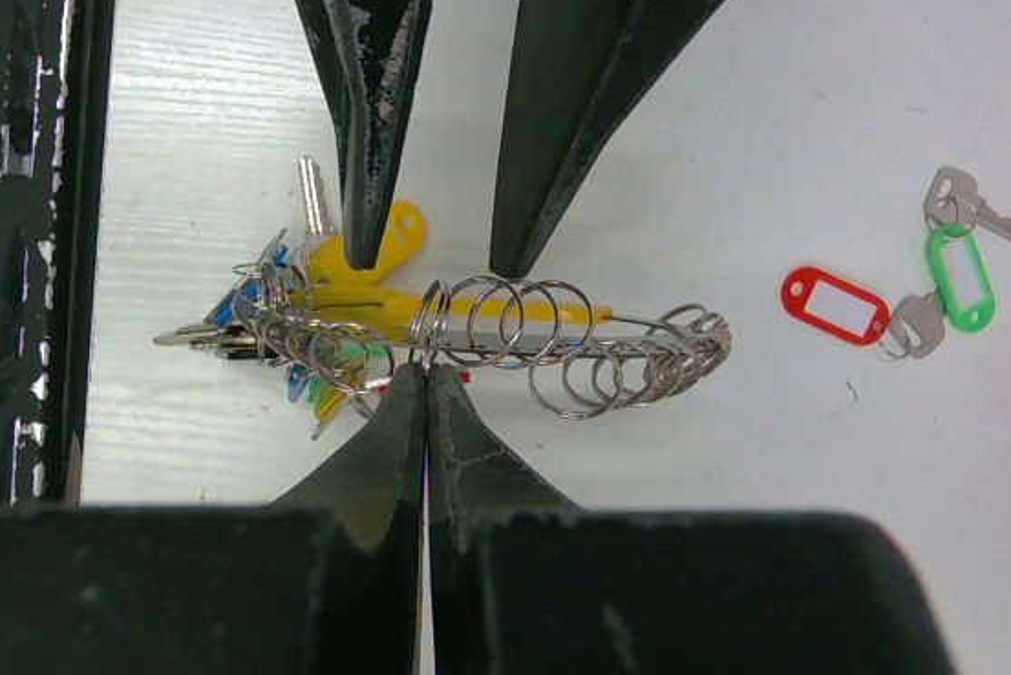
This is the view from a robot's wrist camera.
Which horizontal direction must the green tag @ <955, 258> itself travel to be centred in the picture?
left
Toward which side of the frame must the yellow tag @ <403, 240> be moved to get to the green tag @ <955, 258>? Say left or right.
right
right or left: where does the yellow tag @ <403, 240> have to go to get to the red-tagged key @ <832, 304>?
right
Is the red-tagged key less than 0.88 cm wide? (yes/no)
no
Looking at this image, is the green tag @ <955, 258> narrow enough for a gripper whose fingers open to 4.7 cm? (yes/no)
yes
